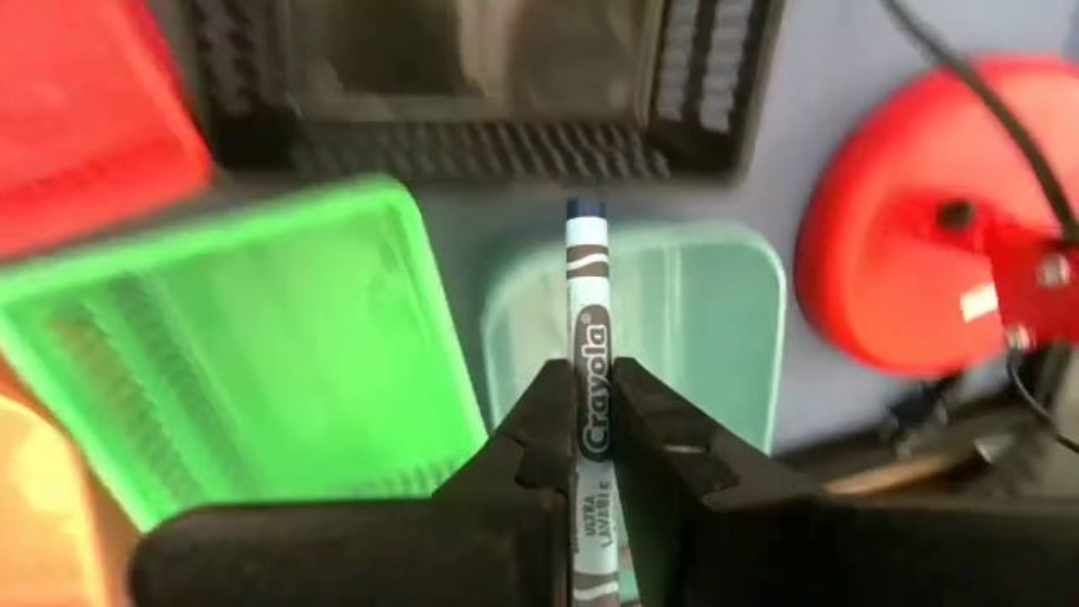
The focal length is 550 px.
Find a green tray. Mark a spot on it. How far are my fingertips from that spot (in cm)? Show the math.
Where the fingertips would meet: at (589, 393), depth ≈ 10.9 cm
Green tray: at (233, 348), depth ≈ 21.2 cm
Ahead = object depth - fingertip depth = 21.2 - 10.9 = 10.3 cm
Right of the fingertips ≈ -12.8 cm
Down from the fingertips ≈ 0.0 cm
Total distance = sqrt(ahead^2 + right^2 + down^2) = sqrt(10.3^2 + (-12.8)^2 + 0.0^2) = 16.4 cm
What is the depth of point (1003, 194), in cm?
22.8
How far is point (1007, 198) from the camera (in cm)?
23.0
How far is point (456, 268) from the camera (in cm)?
22.1
